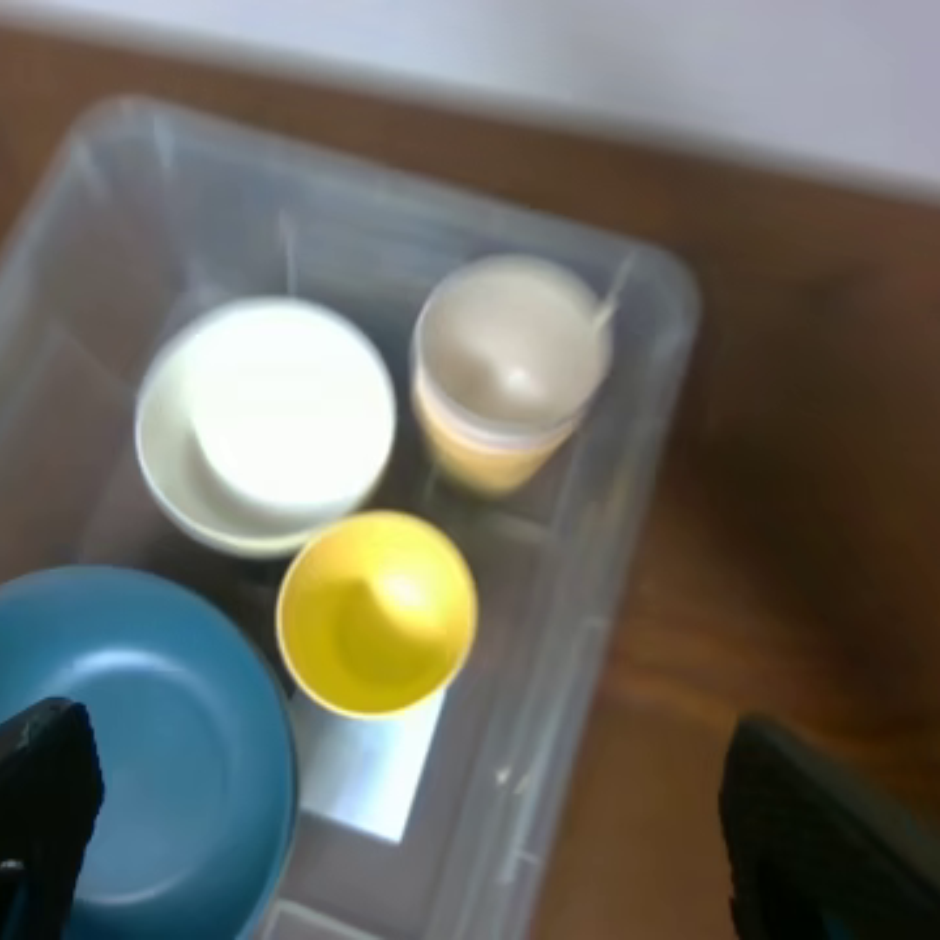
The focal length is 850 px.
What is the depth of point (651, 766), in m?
0.409
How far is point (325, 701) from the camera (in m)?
0.317
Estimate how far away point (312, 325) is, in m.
0.409
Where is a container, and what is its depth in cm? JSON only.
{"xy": [191, 212], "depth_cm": 41.1}
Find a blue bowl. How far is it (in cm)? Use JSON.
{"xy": [105, 638], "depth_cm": 37.8}
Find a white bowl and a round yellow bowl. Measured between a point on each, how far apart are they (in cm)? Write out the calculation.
White bowl: at (267, 419), depth ≈ 41.0 cm
Round yellow bowl: at (379, 586), depth ≈ 33.6 cm
Difference across the image ≈ 9.0 cm
Depth difference = 41.0 - 33.6 = 7.4 cm
Distance = sqrt(difference across the image^2 + depth difference^2) = sqrt(9.0^2 + 7.4^2) = 11.7 cm
